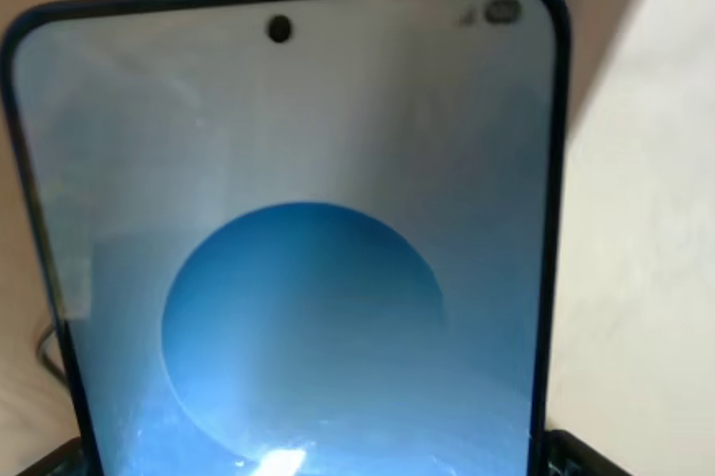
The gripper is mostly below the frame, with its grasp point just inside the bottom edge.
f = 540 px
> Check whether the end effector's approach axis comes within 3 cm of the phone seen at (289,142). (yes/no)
No.
